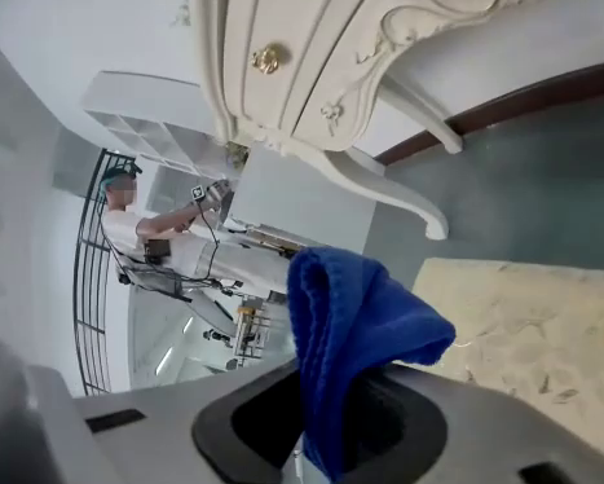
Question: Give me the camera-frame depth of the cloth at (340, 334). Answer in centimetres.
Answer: 7.6

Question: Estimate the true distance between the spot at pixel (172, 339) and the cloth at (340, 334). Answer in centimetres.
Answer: 696.1

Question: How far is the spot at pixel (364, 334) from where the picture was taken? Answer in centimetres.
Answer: 7.7

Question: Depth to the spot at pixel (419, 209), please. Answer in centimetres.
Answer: 51.7

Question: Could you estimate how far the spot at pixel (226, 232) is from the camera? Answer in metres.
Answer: 2.545

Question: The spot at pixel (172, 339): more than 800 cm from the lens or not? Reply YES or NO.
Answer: NO

